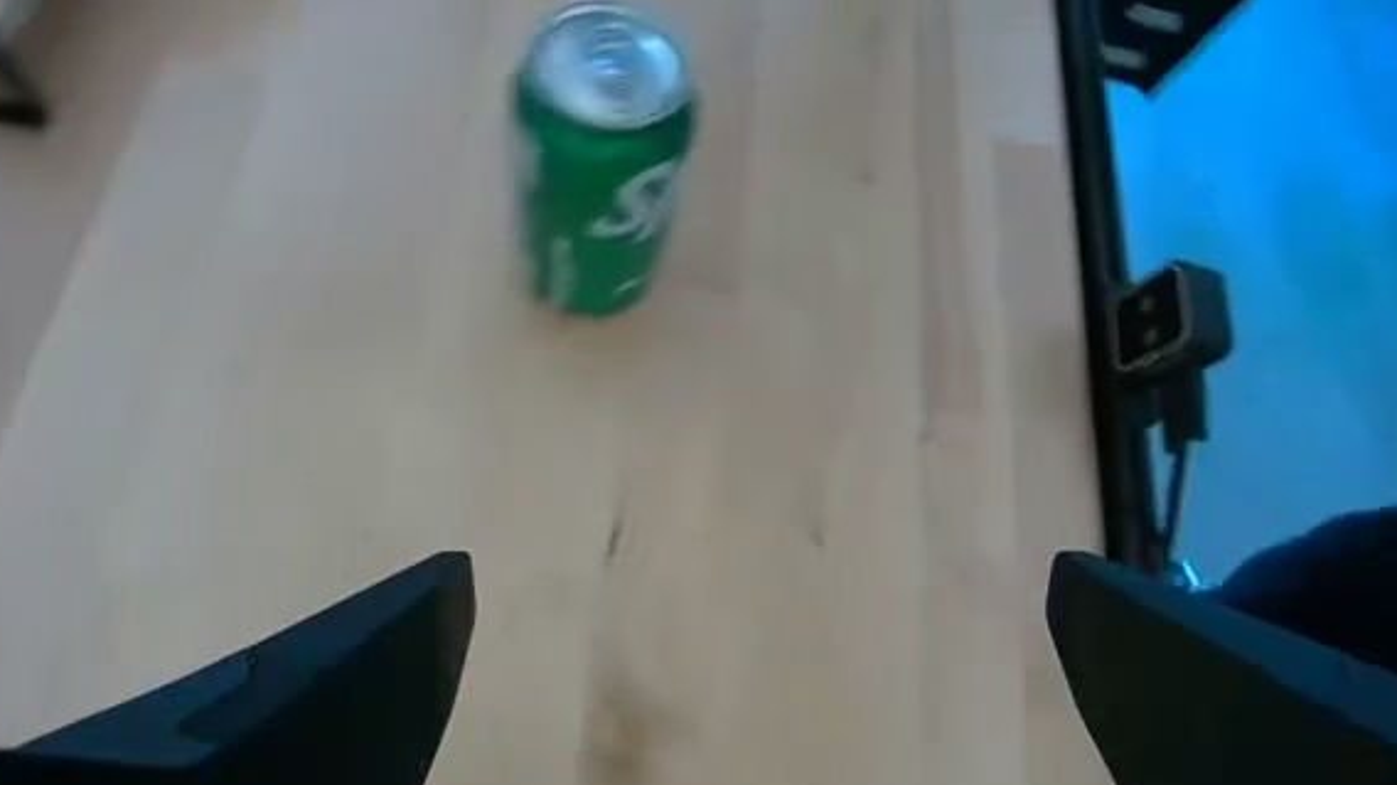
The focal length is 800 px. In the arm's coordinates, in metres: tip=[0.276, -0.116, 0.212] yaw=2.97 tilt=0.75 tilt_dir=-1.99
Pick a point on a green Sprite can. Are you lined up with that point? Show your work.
Green Sprite can: at (603, 84)
Where the gripper would land if it went straight down: (585, 697)
Gap right in the image: about -0.014 m (as if seen from straight overhead; perspective puts the point's pixel right of the landing spot)
Gap up in the image: about 0.187 m
Image right, in the arm's axes = (cos(yaw), sin(yaw)) = (cos(2.97), sin(2.97)) = (-0.985, 0.171)
Image up, in the arm's axes = (-sin(yaw), cos(yaw)) = (-0.171, -0.985)
Move = gap right * image right + gap up * image up = -0.014 * (-0.985, 0.171) + 0.187 * (-0.171, -0.985) = (-0.018, -0.187) m
New position = tip + move = (0.276, -0.116) + (-0.018, -0.187) = (0.258, -0.303) m
Length of the move = sqrt((-0.018)^2 + (-0.187)^2) = 0.188 m
Lined up (within 0.02 m)? 0.188 >= 0.02, so no
